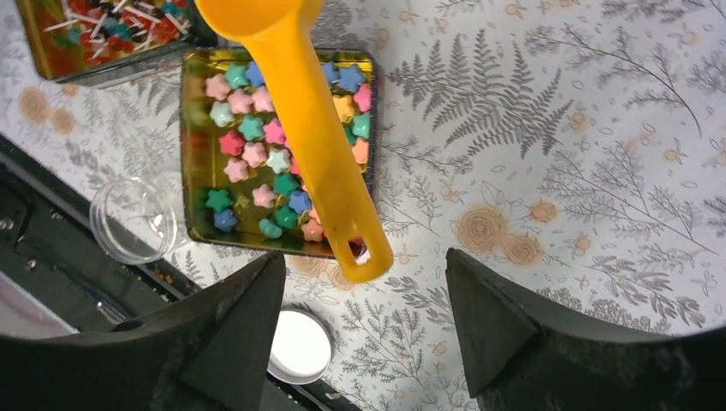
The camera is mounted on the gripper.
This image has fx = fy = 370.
**Question:** Straight-line distance, gripper fingertips to the yellow scoop (millimetres)? A rough figure will do. Leave out the unit.
**Answer:** 99

